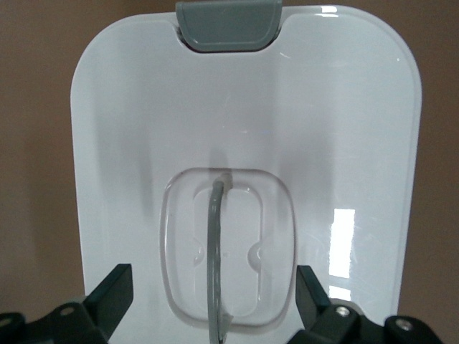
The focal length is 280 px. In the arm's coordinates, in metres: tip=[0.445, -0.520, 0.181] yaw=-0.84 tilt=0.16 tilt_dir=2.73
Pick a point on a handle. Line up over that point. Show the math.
Handle: pixel (215, 251)
Going straight down, the gripper lands at: (217, 273)
Gap right in the image ≈ -0.001 m
Gap up in the image ≈ 0.014 m
Image right, in the arm's axes = (cos(yaw), sin(yaw)) = (cos(-0.84), sin(-0.84)) = (0.667, -0.745)
Image up, in the arm's axes = (-sin(yaw), cos(yaw)) = (0.745, 0.667)
Move = gap right × image right + gap up × image up = -0.001 × (0.667, -0.745) + 0.014 × (0.745, 0.667) = (0.010, 0.010) m
Target = tip + move = (0.445, -0.520) + (0.010, 0.010) = (0.455, -0.510) m
Length of the move = √(0.010² + 0.010²) = 0.014 m
Lined up before the move (within 0.02 m)? 0.014 < 0.02, so yes
